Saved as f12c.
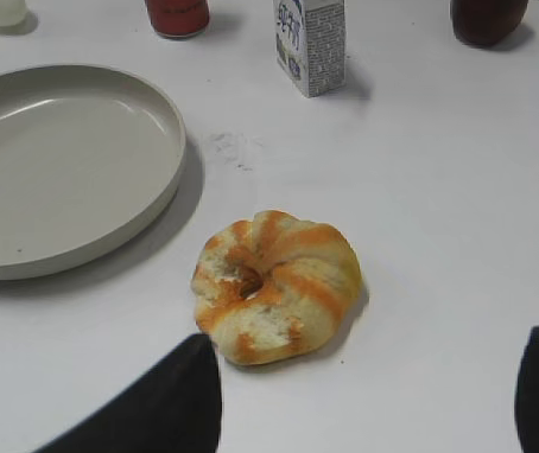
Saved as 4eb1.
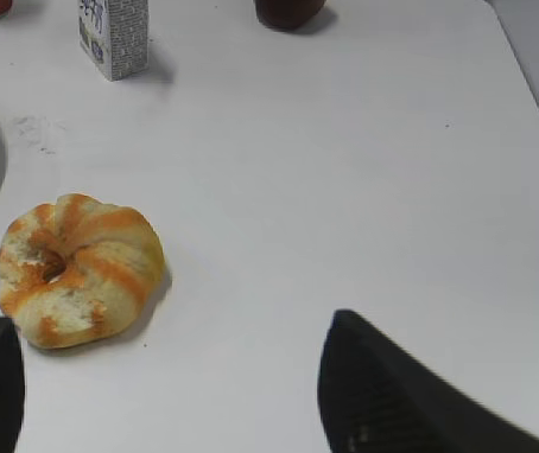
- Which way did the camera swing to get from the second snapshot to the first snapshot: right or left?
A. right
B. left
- B. left
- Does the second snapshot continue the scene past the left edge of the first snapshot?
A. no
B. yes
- A. no
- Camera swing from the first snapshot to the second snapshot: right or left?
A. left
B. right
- B. right
